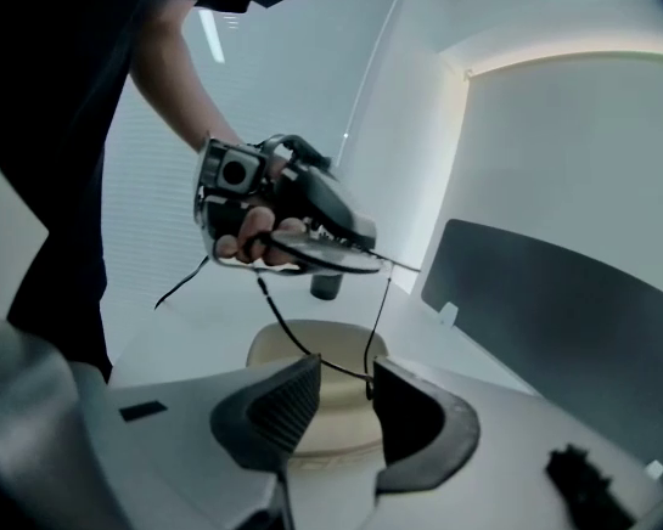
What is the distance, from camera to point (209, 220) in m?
0.117

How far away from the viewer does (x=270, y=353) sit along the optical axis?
0.568ft

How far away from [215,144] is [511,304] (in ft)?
1.516

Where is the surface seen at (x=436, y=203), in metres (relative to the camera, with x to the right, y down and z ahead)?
(0.413, -0.247, 0.640)

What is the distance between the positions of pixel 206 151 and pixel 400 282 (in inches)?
29.51

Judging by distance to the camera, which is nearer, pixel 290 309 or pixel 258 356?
pixel 258 356

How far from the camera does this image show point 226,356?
200 millimetres

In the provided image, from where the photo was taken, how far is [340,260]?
0.301 feet

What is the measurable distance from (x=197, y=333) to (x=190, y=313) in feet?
0.178

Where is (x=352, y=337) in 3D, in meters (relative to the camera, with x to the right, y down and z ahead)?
(0.024, 0.087, 0.210)

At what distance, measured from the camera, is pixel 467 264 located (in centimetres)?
34.2

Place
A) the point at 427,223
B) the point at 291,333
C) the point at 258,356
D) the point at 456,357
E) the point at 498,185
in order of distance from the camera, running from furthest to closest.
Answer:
the point at 427,223 → the point at 498,185 → the point at 456,357 → the point at 291,333 → the point at 258,356

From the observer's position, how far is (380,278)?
1.981 ft

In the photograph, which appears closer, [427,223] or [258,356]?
[258,356]

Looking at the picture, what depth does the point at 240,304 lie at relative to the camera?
1.020 ft

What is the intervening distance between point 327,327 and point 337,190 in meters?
0.152

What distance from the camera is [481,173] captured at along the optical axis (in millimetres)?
456
